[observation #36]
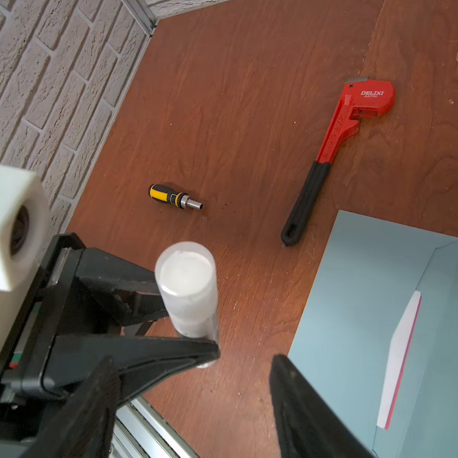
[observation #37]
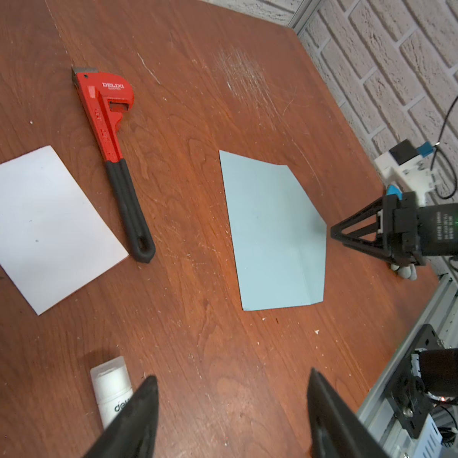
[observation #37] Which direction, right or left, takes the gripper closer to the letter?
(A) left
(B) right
(A)
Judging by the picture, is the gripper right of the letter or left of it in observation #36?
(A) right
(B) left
(B)
